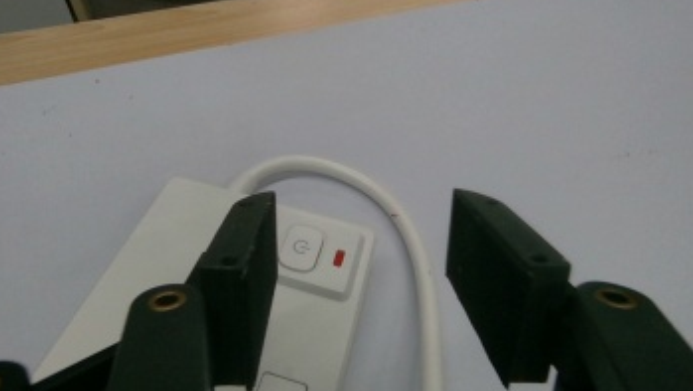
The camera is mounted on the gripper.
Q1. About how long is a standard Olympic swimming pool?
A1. 50 metres

Q2. Camera distance of the spot at (491, 4) (inches)? A rough figure will do. Just the number.
A2. 14

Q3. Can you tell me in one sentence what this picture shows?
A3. A dark two-fingered gripper is held over a white power strip with a power button, a red indicator and a curved white cable, on a pale surface.

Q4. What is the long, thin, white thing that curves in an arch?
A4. A power cable

Q5. Are the camera and the small red indicator @ (338, 257) more than 10 inches apart? (yes/no)
A5. No.

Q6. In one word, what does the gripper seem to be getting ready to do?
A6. Pressing

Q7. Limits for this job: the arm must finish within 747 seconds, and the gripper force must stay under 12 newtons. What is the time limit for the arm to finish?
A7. 747 seconds

